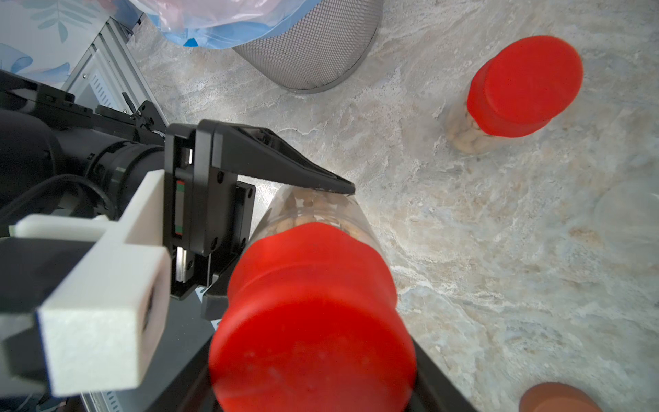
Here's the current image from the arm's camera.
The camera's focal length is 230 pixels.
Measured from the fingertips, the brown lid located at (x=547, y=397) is 15 inches away.
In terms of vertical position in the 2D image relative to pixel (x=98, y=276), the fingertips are further down.
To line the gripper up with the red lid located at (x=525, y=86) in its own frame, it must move 3 inches up.
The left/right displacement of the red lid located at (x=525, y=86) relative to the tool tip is 7 inches to the right.
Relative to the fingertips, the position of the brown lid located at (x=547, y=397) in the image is lower.
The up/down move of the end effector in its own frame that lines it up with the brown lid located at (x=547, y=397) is 9 inches down.
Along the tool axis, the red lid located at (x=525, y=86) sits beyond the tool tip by 6 inches.
